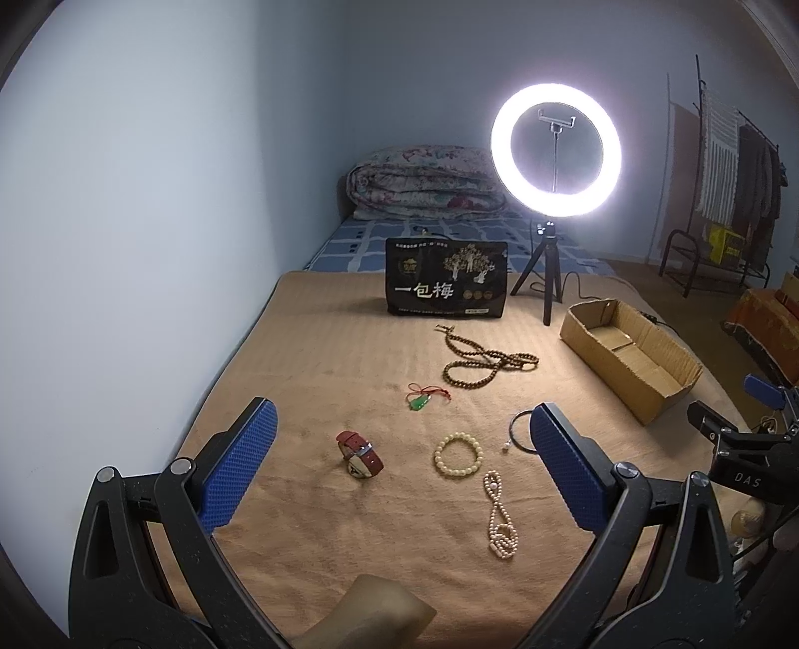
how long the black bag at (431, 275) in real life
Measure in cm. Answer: 23.3 cm
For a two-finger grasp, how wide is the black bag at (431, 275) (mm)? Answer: 147 mm
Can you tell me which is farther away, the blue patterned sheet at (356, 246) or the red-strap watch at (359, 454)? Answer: the blue patterned sheet
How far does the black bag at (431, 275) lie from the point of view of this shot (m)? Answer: 0.580 m
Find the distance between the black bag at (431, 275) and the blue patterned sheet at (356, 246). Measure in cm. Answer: 50.3 cm
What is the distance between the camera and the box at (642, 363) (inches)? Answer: 17.3 in
